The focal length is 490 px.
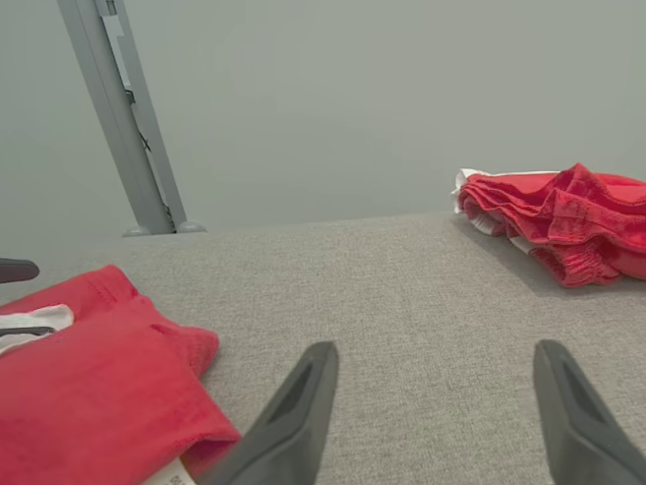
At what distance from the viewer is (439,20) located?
607mm

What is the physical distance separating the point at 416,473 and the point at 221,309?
0.144 m

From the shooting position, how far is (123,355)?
188 mm

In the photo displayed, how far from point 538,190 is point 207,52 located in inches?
19.55

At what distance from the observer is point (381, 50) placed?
2.058 feet

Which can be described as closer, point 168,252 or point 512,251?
point 512,251

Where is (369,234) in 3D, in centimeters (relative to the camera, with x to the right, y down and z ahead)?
(3.3, -0.6, 35.4)

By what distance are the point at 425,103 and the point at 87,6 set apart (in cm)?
39.5

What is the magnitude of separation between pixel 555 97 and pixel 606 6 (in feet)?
0.389

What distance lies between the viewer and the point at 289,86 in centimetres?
65.2

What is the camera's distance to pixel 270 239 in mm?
360

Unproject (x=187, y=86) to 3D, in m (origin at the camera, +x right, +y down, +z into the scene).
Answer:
(-0.158, -0.184, 0.659)

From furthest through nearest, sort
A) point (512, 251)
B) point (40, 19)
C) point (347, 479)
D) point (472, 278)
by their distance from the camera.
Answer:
1. point (40, 19)
2. point (512, 251)
3. point (472, 278)
4. point (347, 479)

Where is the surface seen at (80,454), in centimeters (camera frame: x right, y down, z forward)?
(-7.0, 6.2, 15.0)

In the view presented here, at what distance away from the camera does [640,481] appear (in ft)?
0.190

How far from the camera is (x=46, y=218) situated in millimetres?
736

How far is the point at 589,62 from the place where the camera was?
24.11 inches

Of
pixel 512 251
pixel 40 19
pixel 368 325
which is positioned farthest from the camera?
pixel 40 19

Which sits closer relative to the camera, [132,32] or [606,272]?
[606,272]

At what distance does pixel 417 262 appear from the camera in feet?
0.968

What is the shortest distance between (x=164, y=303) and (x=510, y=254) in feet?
0.663

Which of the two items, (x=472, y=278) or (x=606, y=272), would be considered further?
(x=472, y=278)

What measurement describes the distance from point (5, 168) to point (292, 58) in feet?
1.265
